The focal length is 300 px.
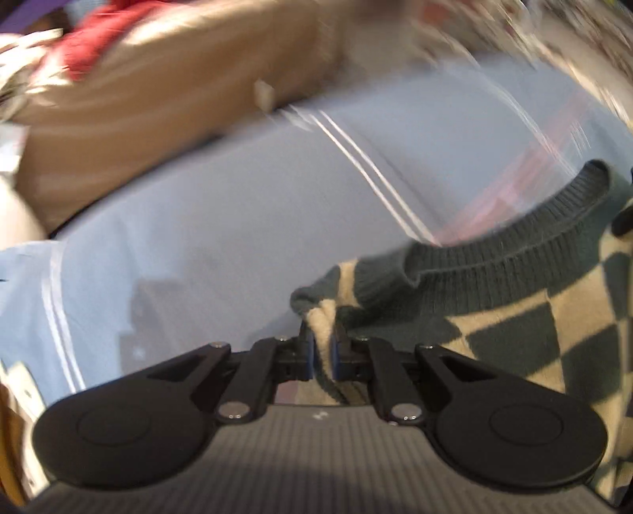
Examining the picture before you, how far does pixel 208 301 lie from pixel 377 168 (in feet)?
0.657

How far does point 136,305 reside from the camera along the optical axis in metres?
0.201

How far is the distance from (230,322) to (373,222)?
14.7 centimetres

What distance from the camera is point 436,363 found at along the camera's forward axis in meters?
0.080

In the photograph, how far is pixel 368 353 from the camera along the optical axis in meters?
0.093

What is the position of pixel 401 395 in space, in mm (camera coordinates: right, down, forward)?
(21, 35, 65)

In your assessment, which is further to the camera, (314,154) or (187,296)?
(314,154)

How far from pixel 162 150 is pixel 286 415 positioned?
961 millimetres

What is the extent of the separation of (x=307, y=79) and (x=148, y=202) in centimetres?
95.5

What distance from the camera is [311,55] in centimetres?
87.3

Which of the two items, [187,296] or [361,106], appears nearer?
[187,296]

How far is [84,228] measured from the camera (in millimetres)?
227

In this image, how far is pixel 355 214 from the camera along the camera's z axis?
10.11 inches

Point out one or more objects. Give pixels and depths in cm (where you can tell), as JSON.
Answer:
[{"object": "ribbed dark green band", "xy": [514, 252]}, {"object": "red cloth", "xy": [99, 44]}, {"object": "blue striped cloth", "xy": [220, 222], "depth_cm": 24.0}]

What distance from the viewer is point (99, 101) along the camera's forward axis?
542 mm

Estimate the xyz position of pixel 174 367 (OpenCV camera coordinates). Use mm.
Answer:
(-43, 33, 76)

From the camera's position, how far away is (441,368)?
77 mm

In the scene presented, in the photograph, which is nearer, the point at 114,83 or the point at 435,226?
the point at 435,226
